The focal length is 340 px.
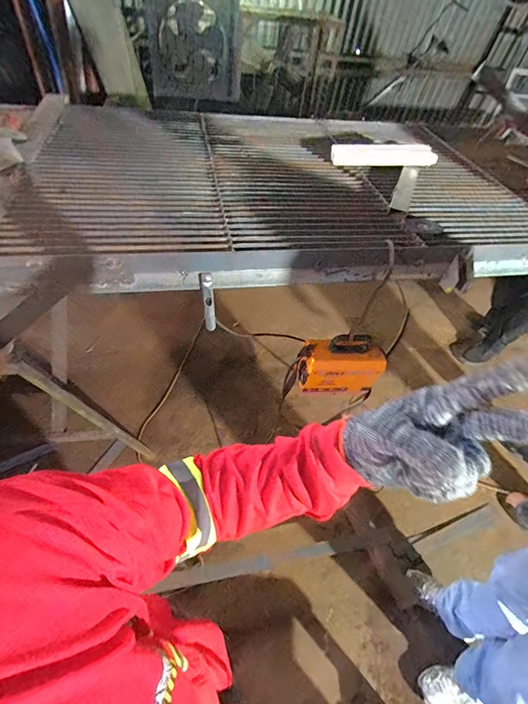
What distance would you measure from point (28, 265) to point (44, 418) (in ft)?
2.574

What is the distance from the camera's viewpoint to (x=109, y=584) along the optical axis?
0.232 m

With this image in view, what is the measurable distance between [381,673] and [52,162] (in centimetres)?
189.2

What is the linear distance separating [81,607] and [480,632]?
1.453 metres

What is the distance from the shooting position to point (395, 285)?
2.328 metres

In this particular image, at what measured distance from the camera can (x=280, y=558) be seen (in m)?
1.306

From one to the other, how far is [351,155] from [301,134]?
24.5 cm

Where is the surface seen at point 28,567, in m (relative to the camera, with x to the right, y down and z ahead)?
(-0.129, 0.119, 0.189)

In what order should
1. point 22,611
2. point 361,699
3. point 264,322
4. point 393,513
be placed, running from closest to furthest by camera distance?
point 22,611 < point 361,699 < point 393,513 < point 264,322

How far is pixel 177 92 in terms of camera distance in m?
2.262

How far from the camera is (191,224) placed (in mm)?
807

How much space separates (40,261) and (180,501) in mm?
620

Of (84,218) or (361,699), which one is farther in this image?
(361,699)

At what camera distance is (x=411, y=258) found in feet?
2.814

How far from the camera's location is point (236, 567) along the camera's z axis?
50.51 inches

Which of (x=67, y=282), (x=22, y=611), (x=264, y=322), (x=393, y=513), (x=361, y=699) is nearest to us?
(x=22, y=611)

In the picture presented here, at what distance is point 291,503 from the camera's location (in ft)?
1.177

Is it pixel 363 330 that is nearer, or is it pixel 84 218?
pixel 84 218

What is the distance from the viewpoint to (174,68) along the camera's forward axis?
7.126 feet

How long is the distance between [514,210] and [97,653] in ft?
4.313

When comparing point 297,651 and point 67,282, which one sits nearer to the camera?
point 67,282

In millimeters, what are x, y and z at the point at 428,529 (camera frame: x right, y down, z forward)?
(696, 752, 1453)

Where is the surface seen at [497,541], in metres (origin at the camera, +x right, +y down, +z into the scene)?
(0.985, 0.802, 1.451)
